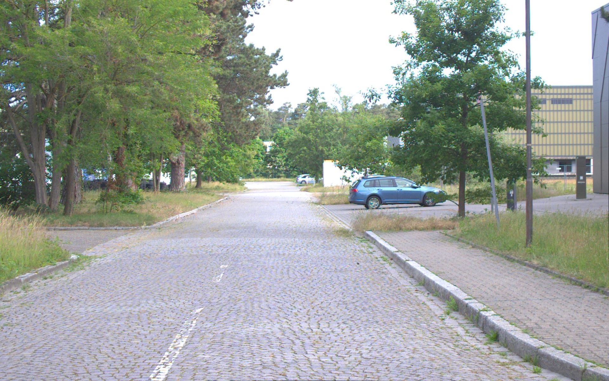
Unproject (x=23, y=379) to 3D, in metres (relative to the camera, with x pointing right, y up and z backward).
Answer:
(-2.13, -1.46, -8.31)

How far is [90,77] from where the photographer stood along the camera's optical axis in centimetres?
3056

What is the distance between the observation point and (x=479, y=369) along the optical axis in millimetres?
9098

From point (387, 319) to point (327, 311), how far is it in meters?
0.77

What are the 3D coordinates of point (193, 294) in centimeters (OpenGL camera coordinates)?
(-139, -136, -1388)

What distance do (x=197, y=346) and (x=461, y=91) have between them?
66.8 ft

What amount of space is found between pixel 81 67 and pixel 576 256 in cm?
2104

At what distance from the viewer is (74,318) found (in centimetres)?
1176

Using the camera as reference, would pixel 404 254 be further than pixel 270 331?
Yes

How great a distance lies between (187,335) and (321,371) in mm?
2061

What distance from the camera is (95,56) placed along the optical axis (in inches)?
1207

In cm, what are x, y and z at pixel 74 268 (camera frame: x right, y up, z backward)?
(-410, -146, -1953)

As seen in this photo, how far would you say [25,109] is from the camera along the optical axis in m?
38.5

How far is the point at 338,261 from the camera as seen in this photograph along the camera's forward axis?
65.2 feet

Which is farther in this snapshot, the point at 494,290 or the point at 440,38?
the point at 440,38

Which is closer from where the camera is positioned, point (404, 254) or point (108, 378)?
point (108, 378)

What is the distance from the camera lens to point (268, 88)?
70.2 meters

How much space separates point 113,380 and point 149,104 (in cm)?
2686

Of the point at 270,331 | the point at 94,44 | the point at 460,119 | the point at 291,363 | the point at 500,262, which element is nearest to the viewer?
the point at 291,363

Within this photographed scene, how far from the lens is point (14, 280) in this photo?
1615 centimetres

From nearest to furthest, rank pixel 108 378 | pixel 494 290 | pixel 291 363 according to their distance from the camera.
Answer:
pixel 108 378 < pixel 291 363 < pixel 494 290

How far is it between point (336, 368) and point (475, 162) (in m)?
21.6

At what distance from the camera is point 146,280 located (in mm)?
16080
